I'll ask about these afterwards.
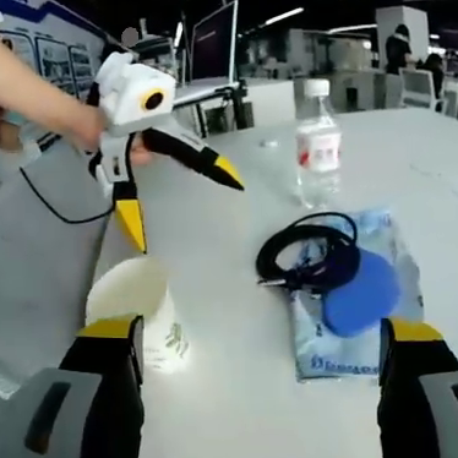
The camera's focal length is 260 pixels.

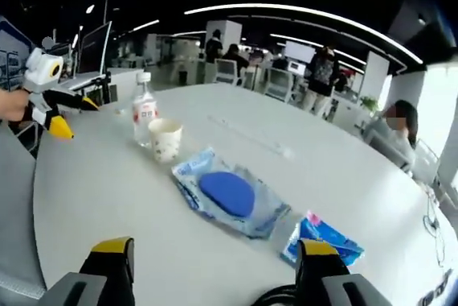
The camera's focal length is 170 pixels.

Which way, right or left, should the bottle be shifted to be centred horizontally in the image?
right
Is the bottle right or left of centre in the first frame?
right
